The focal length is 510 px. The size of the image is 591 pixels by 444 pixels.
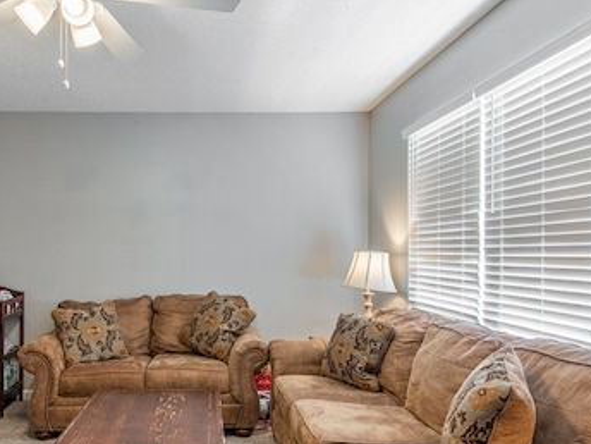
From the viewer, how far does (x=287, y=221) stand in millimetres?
4583

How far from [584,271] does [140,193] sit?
333 centimetres

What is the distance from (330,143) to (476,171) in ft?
6.01

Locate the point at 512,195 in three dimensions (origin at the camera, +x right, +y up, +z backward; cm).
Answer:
(103, 12, -271)

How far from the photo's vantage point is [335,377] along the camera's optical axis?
124 inches

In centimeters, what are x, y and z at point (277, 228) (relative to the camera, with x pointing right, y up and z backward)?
(-18, -6, -456)

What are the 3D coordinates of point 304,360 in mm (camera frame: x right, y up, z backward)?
(48, -909, -3344)

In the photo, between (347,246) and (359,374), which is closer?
(359,374)

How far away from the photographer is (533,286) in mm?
2510

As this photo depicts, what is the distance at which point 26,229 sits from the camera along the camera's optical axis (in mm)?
4175

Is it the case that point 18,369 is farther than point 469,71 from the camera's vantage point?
Yes

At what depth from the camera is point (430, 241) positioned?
3.62 m

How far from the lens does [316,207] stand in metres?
4.65

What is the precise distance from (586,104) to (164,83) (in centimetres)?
259

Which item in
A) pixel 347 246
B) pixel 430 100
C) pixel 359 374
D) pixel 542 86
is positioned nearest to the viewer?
pixel 542 86

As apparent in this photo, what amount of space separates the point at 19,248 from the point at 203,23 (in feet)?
8.77

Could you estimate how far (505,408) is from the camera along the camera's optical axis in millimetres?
1647

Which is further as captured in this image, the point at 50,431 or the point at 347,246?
the point at 347,246

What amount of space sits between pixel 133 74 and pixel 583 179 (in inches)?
107

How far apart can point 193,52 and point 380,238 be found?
2201 millimetres

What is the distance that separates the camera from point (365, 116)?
480 centimetres

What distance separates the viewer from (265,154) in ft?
15.1

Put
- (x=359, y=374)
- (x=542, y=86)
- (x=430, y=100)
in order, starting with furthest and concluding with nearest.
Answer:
(x=430, y=100) → (x=359, y=374) → (x=542, y=86)
